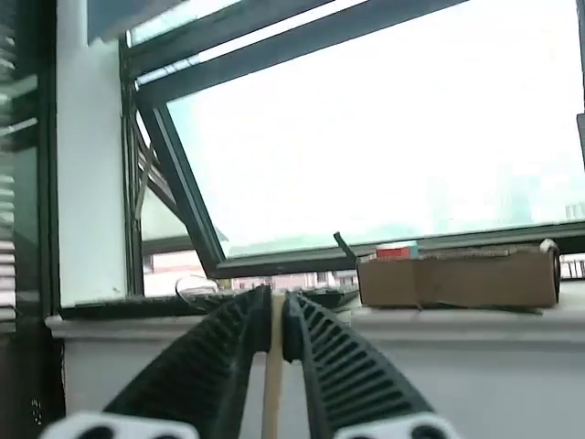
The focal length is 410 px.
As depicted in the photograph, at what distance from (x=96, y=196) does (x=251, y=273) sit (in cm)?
35.3

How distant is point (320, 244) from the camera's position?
88.1 centimetres

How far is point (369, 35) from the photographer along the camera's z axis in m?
0.640

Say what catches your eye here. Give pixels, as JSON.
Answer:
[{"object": "single stick", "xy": [271, 394]}]

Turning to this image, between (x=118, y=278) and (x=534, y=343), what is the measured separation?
2.378 feet

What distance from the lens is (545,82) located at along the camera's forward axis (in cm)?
62.2

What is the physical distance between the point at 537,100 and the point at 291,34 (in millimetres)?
402

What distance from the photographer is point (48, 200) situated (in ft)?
2.306

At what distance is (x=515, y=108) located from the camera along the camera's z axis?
0.653m

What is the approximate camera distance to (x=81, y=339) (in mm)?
640

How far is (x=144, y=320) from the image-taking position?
0.549 meters

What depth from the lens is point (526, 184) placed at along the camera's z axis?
27.68 inches

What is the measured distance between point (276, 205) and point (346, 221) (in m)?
0.159

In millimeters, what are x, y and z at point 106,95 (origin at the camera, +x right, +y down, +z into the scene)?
(-405, -255, 850)

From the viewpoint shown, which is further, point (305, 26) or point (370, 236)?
point (370, 236)

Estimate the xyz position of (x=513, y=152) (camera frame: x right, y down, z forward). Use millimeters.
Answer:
(349, -112, 688)

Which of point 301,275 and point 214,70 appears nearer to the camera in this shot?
point 214,70

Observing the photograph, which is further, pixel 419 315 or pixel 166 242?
pixel 166 242
